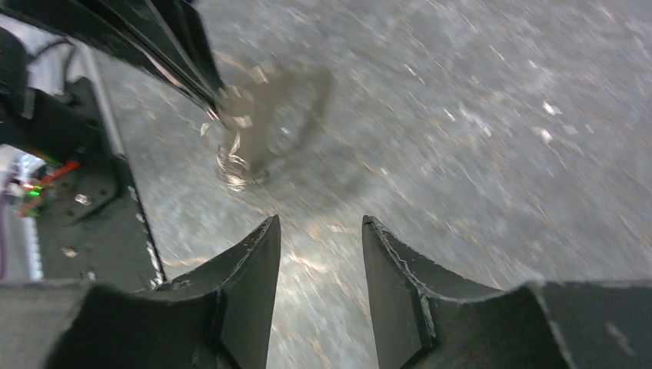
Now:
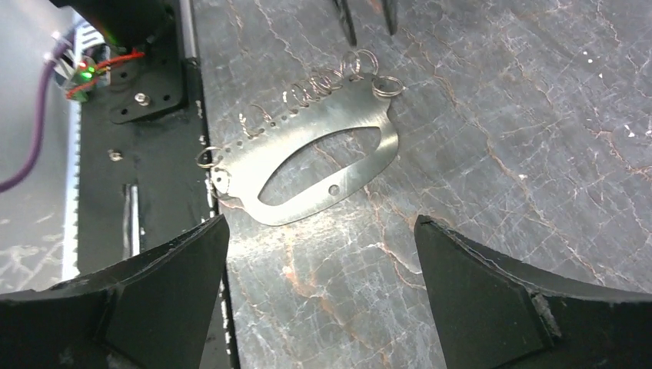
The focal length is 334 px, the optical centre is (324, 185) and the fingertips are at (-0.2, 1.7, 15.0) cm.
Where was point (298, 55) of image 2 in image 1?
[201, 128]
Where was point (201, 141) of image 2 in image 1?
[139, 218]
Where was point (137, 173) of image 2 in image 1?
[90, 261]
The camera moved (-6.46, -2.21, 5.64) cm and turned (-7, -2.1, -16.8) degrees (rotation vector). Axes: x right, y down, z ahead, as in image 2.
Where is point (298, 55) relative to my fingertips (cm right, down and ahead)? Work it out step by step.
Same point in image 1: (201, 128)
Lens distortion: small
With the camera's turn undone = (201, 128) rotated by (7, 2.1, 16.8) degrees = (239, 54)
Shift in x = 239 − 298 = -59 px
Pixels from centre = 239 − 324 = -85 px
Depth = (focal length × move right − pixels from centre × move ahead) ÷ shift = (334 × (-6.46) − (-85) × 5.64) ÷ (-59) = (-2157.64 − (-479.4)) ÷ (-59) = -1678.24 ÷ (-59) = 28.4 cm
Right of the camera = (x − centre x) × depth ÷ focal length = (298 − 324) × 28.4 ÷ 334 = -2.2 cm
Down from the camera = (y − centre y) × depth ÷ focal length = (55 − 185) × 28.4 ÷ 334 = -11.1 cm
From the fingertips = (right, down, depth) − fingertips = (-2.2, -11.1, 28.4) − (-0.2, 1.7, 15.0) = (-2.0, -12.8, 13.4) cm
Is that point where the fingertips would close? no
